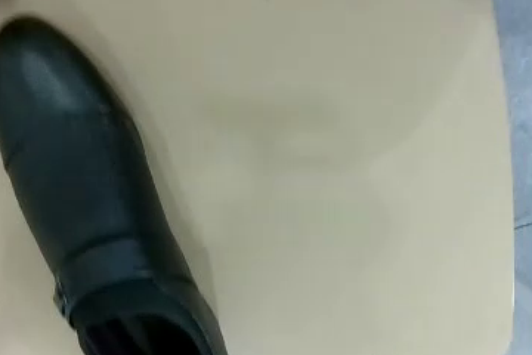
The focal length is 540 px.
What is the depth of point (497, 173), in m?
0.37
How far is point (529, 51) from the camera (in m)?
1.21
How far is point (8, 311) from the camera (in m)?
0.38
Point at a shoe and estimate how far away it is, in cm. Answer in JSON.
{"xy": [104, 235], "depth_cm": 27.3}
